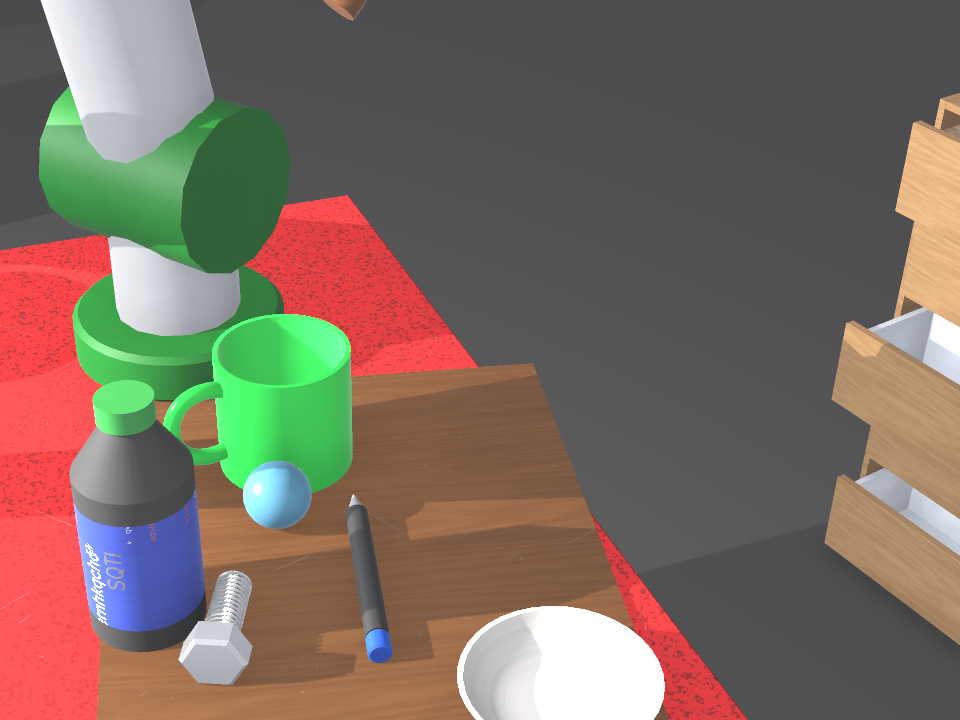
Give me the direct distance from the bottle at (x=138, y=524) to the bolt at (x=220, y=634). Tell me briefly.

My estimate is 2.8 inches.

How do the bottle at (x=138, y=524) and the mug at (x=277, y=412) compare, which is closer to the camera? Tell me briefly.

It's the bottle.

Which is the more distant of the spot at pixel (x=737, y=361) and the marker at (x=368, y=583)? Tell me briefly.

The spot at pixel (x=737, y=361) is farther.

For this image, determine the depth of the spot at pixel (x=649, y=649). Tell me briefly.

The spot at pixel (x=649, y=649) sits about 30.5 inches away.

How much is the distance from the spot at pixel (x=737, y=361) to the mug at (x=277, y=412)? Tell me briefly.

Roughly 65.4 inches.

